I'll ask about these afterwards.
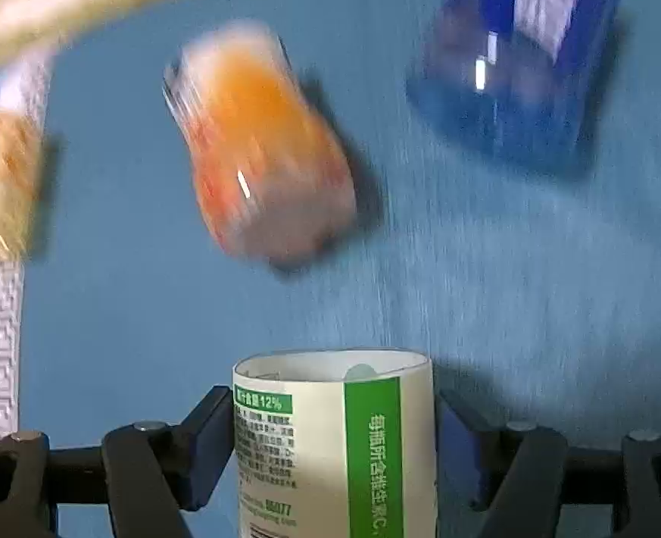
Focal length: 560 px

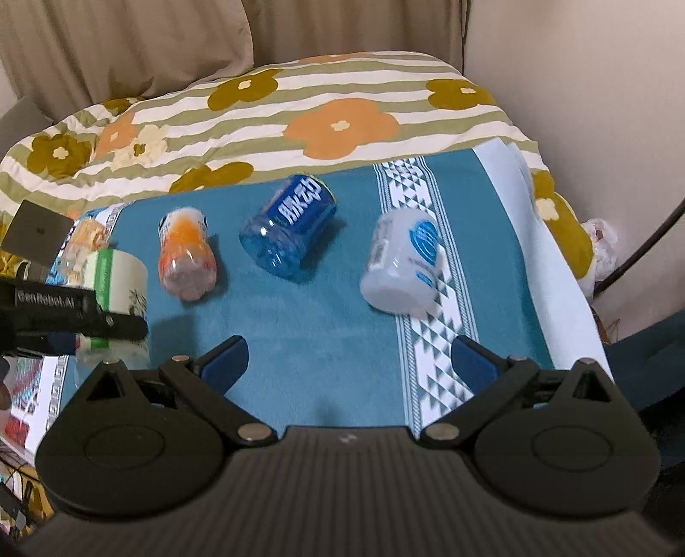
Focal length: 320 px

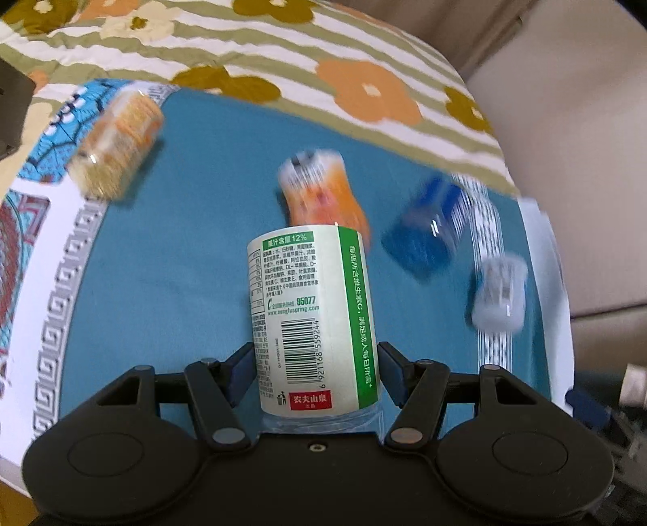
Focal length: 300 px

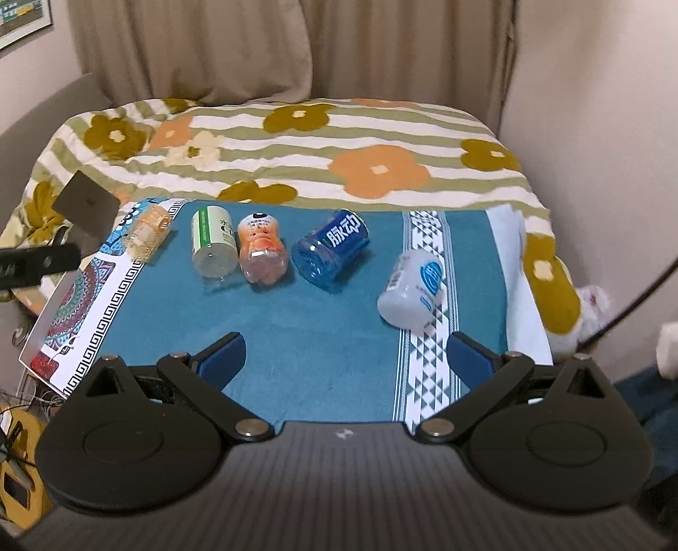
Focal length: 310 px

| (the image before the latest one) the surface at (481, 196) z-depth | 37.8 centimeters |
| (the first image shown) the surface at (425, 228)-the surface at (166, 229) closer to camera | the surface at (425, 228) |
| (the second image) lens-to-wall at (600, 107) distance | 49.9 centimeters |
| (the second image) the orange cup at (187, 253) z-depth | 26.6 centimeters |
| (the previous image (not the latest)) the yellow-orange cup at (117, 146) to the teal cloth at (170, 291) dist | 12.0 centimeters |
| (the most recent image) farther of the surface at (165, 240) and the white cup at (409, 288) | the surface at (165, 240) |
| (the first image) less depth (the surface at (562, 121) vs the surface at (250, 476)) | the surface at (250, 476) |
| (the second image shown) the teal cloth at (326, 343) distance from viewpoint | 26.8 centimeters |
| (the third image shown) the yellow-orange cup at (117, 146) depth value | 17.0 centimeters |
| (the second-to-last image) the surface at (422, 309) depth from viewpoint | 28.2 centimeters |
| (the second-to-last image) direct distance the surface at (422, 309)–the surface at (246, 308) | 16.7 centimeters |
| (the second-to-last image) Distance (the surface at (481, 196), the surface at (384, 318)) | 25.9 centimeters |
